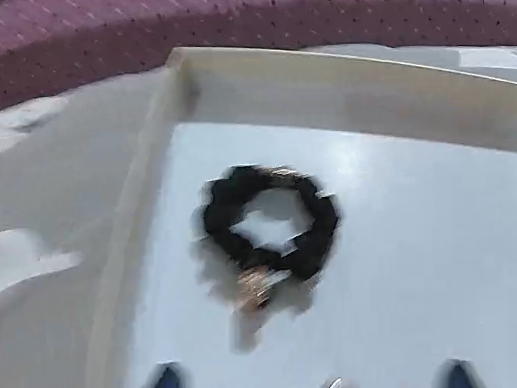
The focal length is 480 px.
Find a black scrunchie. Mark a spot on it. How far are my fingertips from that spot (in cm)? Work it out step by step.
Where the fingertips would meet: pixel (309, 376), depth ≈ 13.1 cm
Black scrunchie: pixel (304, 256), depth ≈ 20.7 cm
Ahead = object depth - fingertip depth = 20.7 - 13.1 = 7.6 cm
Right of the fingertips ≈ -0.2 cm
Down from the fingertips ≈ -3.3 cm
Straight-line distance = √(ahead² + right² + down²) = √(7.6² + (-0.2)² + (-3.3)²) = 8.3 cm
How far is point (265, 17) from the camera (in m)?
0.793
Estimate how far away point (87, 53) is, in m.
0.772
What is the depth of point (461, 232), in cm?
23.3
